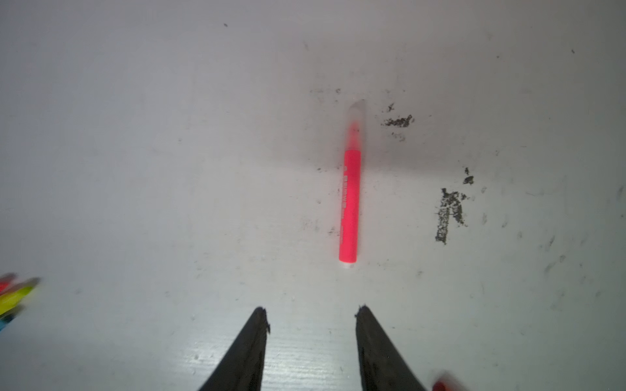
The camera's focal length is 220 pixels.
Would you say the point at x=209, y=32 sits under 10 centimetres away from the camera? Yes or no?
no
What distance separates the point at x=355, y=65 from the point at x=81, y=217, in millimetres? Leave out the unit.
304
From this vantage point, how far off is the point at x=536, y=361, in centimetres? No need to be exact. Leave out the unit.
19
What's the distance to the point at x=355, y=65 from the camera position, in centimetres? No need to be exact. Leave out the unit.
21
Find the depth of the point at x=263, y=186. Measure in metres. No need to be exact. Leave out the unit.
0.21
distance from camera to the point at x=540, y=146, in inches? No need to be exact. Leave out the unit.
8
